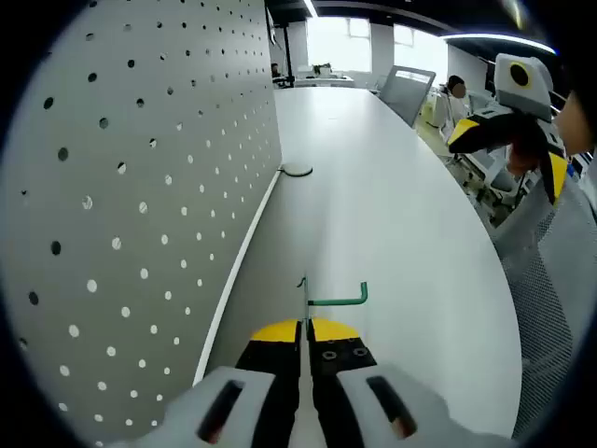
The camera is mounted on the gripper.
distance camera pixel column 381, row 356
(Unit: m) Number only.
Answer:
0.132
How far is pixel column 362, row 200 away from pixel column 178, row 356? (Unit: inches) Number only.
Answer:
11.1
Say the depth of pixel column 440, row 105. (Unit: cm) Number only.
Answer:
259.3
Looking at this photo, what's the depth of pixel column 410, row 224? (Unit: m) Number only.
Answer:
0.232
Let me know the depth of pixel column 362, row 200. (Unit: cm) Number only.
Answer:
27.2
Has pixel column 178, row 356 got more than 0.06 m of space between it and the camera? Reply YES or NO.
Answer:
YES.
